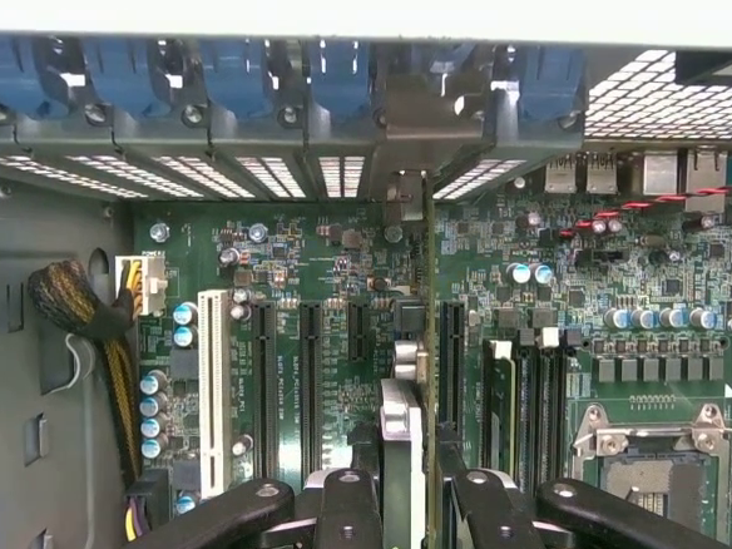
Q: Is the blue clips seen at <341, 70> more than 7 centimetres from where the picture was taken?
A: yes
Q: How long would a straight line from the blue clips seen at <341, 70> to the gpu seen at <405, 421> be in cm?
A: 9.2 centimetres
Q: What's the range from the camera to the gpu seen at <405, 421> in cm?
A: 13.7 centimetres
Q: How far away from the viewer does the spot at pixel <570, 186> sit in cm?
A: 20.4 centimetres
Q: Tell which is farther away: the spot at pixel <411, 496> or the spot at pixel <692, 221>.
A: the spot at pixel <692, 221>
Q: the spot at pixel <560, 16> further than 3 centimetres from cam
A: yes
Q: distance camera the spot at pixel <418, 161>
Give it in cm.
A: 13.0 centimetres
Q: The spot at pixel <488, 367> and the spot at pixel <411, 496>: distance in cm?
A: 9.5 centimetres
